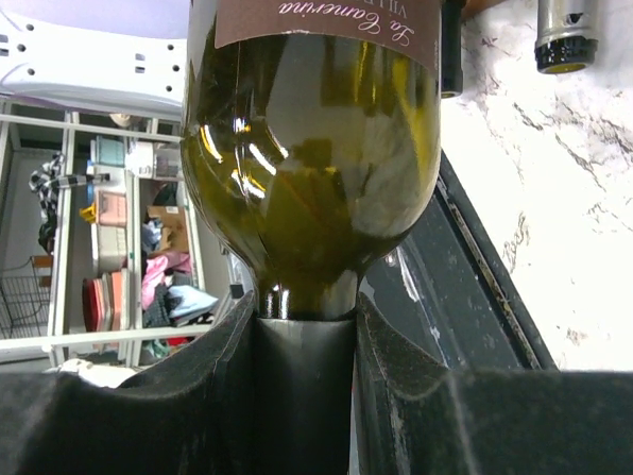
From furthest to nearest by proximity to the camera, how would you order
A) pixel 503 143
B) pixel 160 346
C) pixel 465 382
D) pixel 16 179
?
pixel 16 179, pixel 160 346, pixel 503 143, pixel 465 382

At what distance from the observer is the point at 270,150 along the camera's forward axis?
0.091 metres

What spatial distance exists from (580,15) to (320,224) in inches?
7.83

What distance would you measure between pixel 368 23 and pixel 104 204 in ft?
8.164

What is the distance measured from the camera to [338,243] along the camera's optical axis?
100 millimetres

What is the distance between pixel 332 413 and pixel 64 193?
2.483 meters

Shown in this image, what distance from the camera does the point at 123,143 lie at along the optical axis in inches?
101.47

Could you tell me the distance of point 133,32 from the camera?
1.238 ft

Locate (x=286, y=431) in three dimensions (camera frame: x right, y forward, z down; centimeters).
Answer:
(-0.7, 10.2, 4.8)

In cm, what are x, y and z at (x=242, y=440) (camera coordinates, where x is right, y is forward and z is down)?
(-1.5, 8.2, 4.0)

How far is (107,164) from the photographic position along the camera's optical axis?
8.011ft

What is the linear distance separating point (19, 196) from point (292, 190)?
2.714 meters

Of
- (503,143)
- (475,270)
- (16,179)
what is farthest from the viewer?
(16,179)

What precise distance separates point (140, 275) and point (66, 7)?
189.4 cm

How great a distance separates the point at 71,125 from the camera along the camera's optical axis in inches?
93.57

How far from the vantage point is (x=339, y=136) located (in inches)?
3.63

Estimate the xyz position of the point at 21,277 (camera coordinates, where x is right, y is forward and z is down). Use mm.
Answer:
(-1427, 2030, 196)

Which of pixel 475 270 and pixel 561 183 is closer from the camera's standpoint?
pixel 561 183

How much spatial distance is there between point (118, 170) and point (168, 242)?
23.32 inches

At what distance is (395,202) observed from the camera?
0.102 meters

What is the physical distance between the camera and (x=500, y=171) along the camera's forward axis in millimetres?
285

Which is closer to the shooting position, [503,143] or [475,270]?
[503,143]

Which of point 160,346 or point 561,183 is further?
point 160,346
